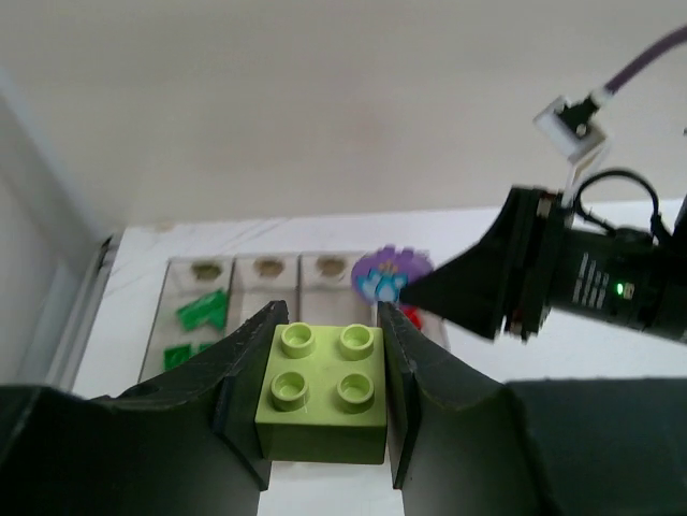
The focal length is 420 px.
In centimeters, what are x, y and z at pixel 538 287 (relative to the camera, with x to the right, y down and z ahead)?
(11.9, 1.5, 25.9)

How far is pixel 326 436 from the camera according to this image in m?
0.100

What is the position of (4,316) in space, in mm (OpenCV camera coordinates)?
(-427, 66, 519)

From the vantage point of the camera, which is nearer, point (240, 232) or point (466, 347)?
point (466, 347)

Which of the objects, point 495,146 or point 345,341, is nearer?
point 345,341

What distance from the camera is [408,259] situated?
0.335 m

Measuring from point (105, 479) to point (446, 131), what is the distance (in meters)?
0.566

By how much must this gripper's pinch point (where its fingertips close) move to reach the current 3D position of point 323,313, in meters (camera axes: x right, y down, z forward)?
(-0.023, 0.046, 0.384)

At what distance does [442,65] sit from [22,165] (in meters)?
0.539

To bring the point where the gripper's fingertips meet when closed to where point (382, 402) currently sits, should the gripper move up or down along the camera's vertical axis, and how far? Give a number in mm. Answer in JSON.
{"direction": "down", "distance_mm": 17}

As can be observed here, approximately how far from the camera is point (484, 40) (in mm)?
463

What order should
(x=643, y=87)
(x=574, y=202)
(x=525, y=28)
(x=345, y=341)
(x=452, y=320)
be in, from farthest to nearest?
1. (x=643, y=87)
2. (x=525, y=28)
3. (x=452, y=320)
4. (x=574, y=202)
5. (x=345, y=341)

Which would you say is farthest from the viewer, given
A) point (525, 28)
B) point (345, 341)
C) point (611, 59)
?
point (611, 59)

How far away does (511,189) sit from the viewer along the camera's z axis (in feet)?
0.855

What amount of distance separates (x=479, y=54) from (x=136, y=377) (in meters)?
0.536

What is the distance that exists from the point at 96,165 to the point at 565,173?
0.663 metres

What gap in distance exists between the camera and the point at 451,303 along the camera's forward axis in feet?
0.987

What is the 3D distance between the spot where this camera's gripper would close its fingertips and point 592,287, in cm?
18.3

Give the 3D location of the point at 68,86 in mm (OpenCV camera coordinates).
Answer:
(-306, -195, 457)

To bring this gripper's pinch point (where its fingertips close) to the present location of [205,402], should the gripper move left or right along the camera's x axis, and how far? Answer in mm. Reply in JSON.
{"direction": "left", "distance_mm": 17}

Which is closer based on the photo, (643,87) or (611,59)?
(611,59)

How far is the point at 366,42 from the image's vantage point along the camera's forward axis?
45.2cm

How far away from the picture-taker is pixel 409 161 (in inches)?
23.10

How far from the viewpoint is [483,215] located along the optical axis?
658 mm

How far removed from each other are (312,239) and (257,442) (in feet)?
1.702

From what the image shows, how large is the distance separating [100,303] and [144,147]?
20.8 cm

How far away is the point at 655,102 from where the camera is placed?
54.9cm
